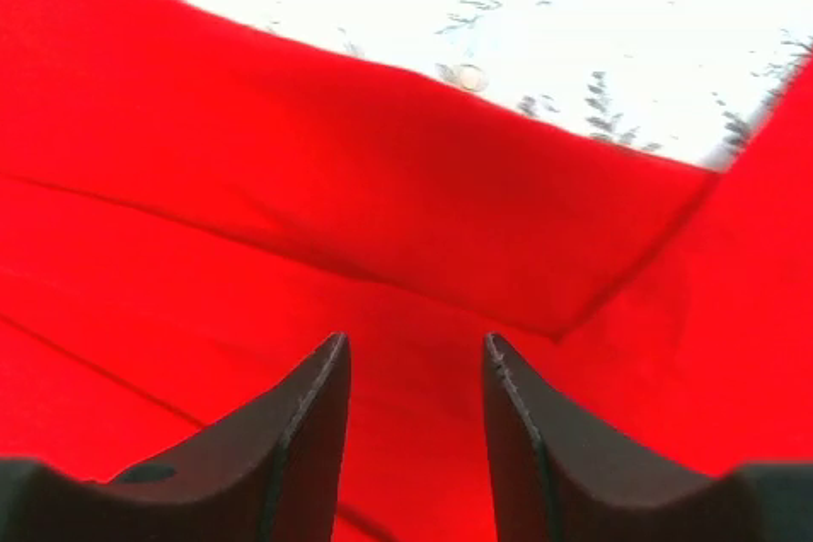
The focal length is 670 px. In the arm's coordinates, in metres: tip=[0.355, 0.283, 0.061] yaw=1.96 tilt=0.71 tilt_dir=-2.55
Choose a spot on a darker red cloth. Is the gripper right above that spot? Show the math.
Darker red cloth: pixel (140, 195)
Where the gripper would land: (441, 305)
Gap right in the image ≈ -0.090 m
Gap up in the image ≈ 0.030 m
Image right, in the arm's axes = (cos(yaw), sin(yaw)) = (cos(1.96), sin(1.96)) = (-0.379, 0.925)
Image up, in the arm's axes = (-sin(yaw), cos(yaw)) = (-0.925, -0.379)
Move = gap right × image right + gap up × image up = -0.090 × (-0.379, 0.925) + 0.030 × (-0.925, -0.379) = (0.006, -0.095) m
New position = tip + move = (0.355, 0.283) + (0.006, -0.095) = (0.361, 0.188) m
Distance to move = √(0.006² + (-0.095)²) = 0.095 m
Lined up (within 0.02 m)? 0.095 ≥ 0.02, so no
